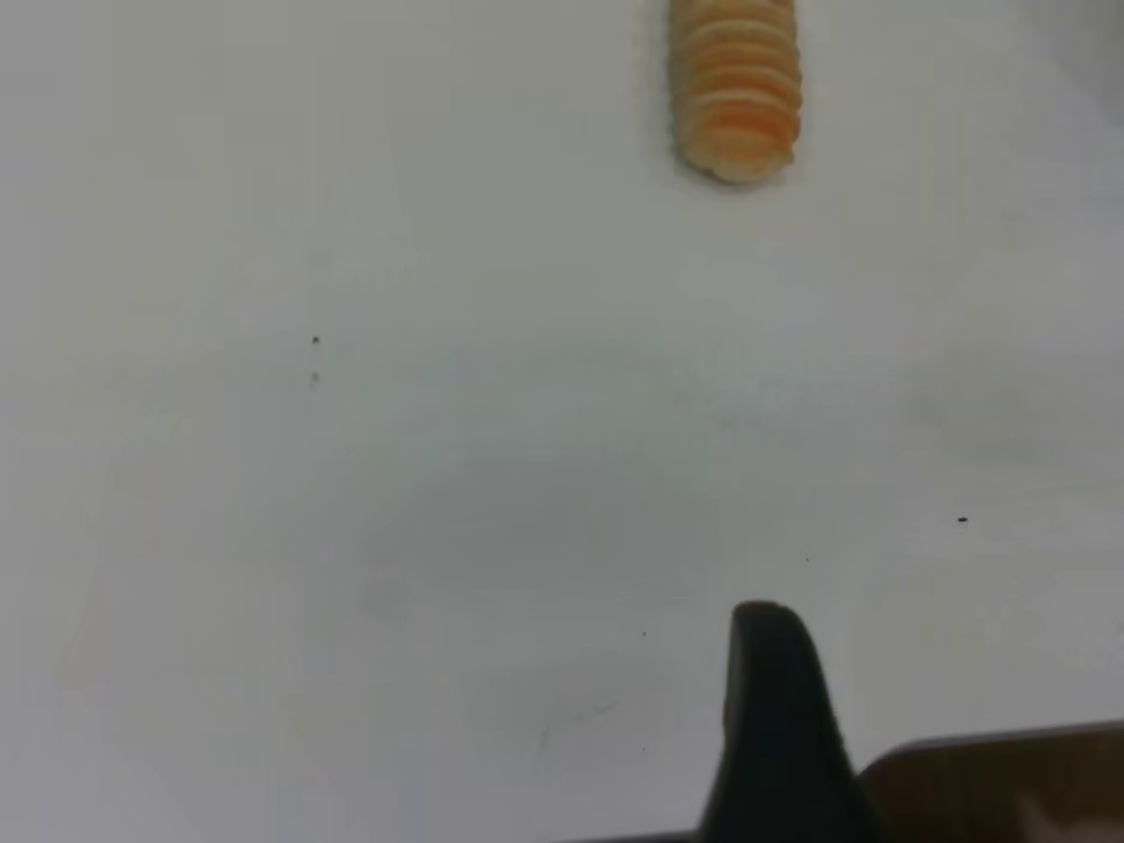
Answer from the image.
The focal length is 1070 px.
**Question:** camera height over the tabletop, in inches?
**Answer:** It's 17 in up.

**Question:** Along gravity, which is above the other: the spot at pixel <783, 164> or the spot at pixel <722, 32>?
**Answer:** It's the spot at pixel <722, 32>.

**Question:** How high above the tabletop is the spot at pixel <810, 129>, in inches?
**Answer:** Its height is 0 in.

